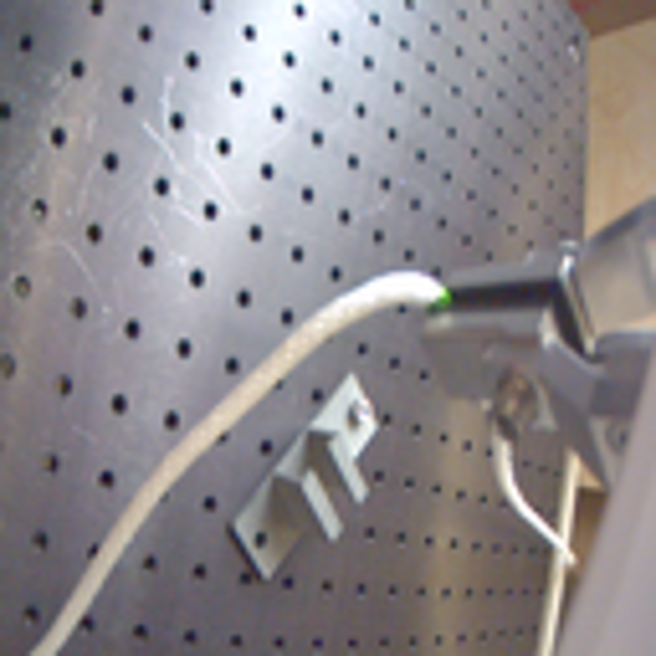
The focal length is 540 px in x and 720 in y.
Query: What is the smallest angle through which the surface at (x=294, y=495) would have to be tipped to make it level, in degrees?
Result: about 86°
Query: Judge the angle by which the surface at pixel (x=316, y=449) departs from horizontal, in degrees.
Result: about 84°
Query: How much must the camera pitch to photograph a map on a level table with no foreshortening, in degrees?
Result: about 36°
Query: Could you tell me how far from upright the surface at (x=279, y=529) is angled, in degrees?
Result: about 89°
